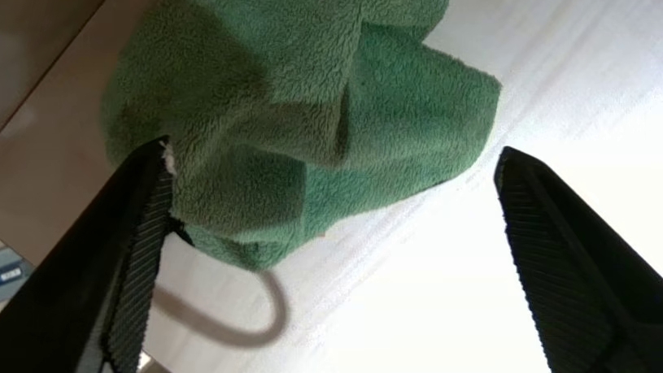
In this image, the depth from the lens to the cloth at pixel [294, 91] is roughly 19.6 centimetres.
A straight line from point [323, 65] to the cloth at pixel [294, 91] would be 1.4 centimetres long.
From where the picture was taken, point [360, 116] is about 22.2 centimetres away.
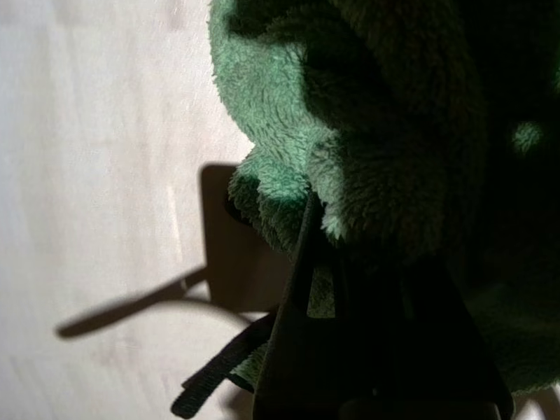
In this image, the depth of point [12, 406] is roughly 21.0 centimetres.
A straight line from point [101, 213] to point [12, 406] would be 11.9 centimetres long.
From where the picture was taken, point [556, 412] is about 15.6 centimetres away.
